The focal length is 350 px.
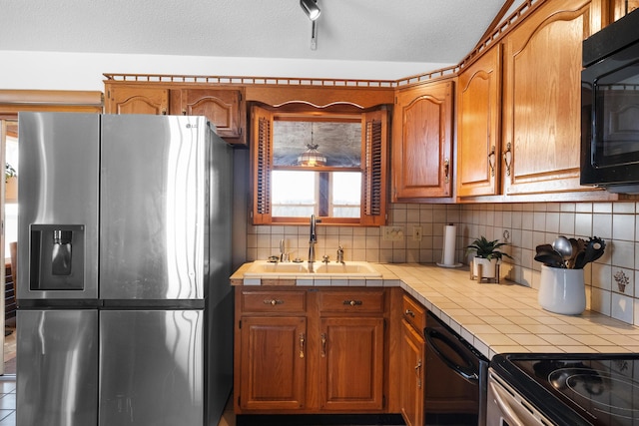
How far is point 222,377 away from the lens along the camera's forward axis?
2.14 meters

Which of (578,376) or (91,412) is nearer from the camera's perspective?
(578,376)

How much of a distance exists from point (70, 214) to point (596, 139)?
2.13 metres

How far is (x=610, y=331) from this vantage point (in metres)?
1.21

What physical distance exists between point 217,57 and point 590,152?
231cm

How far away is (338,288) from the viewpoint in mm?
2021

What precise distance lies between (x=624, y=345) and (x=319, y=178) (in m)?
1.89

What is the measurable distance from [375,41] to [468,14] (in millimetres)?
574

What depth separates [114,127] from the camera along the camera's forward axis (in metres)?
1.75

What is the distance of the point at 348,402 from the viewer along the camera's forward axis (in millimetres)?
2025

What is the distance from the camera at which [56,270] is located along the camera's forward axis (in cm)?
177

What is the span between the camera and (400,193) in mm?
2316

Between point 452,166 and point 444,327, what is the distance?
1.02 metres

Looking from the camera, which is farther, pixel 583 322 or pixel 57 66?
pixel 57 66

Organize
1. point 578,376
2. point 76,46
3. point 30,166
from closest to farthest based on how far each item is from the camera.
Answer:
point 578,376 → point 30,166 → point 76,46

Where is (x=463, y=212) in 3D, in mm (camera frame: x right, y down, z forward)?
(1065, -7, 2605)

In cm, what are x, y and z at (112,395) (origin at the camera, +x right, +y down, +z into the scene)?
(-103, 91, 175)

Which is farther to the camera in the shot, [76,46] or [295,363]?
[76,46]

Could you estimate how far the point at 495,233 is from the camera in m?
2.18

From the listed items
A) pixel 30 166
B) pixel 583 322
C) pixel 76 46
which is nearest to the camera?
pixel 583 322

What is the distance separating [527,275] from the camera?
1866 millimetres

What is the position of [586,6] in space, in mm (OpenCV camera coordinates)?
(825, -638, 1090)

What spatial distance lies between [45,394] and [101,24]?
2144 mm
